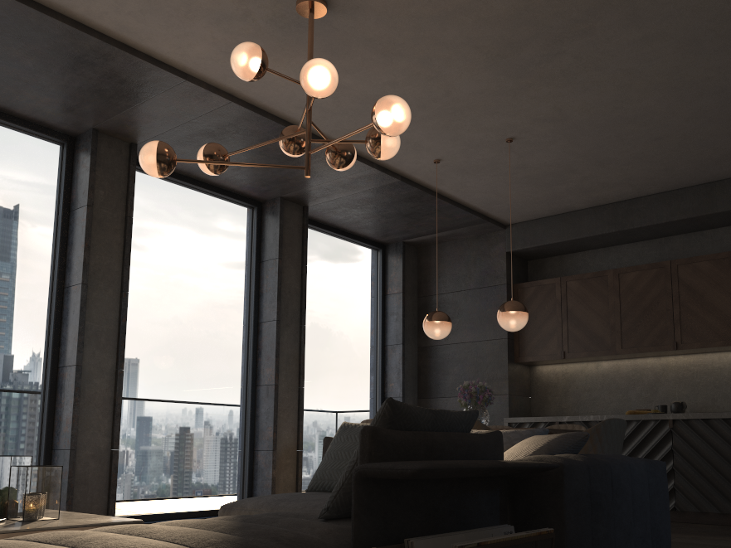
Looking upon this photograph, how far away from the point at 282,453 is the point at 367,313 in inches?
86.0

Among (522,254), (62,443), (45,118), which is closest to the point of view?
(62,443)

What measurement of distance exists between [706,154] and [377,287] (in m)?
3.80

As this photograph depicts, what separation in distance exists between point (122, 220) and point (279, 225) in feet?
5.39

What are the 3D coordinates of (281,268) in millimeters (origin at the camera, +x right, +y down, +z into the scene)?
(-790, -50, 6994)

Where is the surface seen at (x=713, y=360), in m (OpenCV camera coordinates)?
(3.30, 0.81, 6.80)

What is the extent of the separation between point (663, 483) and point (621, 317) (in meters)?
4.08

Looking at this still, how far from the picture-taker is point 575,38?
449 cm

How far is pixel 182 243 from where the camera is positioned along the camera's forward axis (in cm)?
654

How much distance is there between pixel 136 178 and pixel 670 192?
483 cm

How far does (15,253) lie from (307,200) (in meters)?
2.73

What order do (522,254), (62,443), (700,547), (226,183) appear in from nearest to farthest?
(700,547), (62,443), (226,183), (522,254)

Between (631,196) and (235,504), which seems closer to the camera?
(235,504)

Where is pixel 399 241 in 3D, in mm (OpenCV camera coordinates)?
(397, -369, 8553)

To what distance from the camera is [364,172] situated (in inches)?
256

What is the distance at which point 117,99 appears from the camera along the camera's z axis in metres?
5.26

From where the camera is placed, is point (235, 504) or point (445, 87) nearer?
point (235, 504)

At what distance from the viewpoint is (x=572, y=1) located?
4135 millimetres

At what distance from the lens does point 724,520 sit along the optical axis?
5.95 meters

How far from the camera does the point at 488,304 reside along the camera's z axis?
7.99 meters

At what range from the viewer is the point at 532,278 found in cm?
825

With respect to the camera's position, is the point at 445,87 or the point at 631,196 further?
the point at 631,196

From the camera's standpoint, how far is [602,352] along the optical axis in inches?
282
